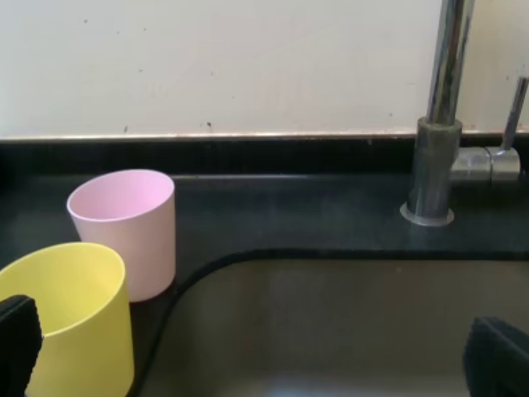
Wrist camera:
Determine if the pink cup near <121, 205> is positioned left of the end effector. Yes.
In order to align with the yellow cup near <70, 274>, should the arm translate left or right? Left.
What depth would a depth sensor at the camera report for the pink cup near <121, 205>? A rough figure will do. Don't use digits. Three hundred fifty-eight millimetres.
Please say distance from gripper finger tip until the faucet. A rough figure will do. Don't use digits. Three hundred fifty-three millimetres.
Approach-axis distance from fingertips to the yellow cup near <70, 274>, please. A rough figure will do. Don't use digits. One hundred thirty-nine millimetres.
